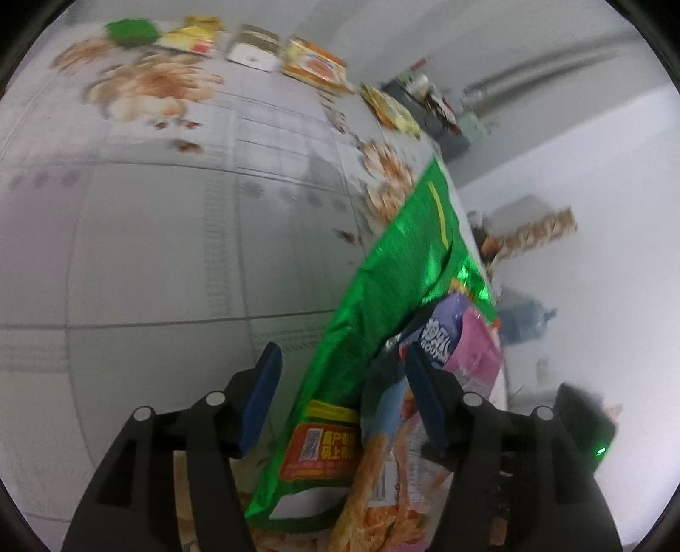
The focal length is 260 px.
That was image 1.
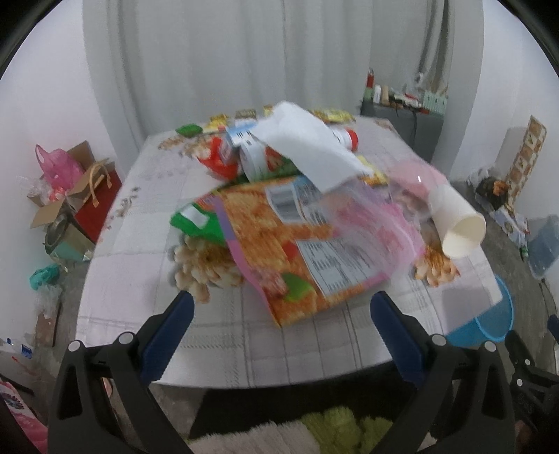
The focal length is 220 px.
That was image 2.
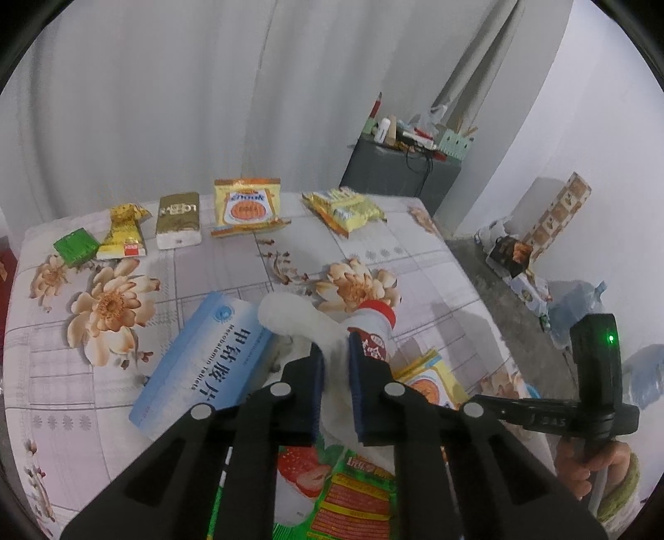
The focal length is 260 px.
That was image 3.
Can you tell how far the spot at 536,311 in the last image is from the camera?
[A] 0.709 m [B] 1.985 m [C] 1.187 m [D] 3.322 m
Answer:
[C]
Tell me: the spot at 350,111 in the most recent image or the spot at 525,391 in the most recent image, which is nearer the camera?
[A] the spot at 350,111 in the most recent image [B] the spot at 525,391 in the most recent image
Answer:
[B]
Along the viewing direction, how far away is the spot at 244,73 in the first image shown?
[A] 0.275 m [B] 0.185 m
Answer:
[B]
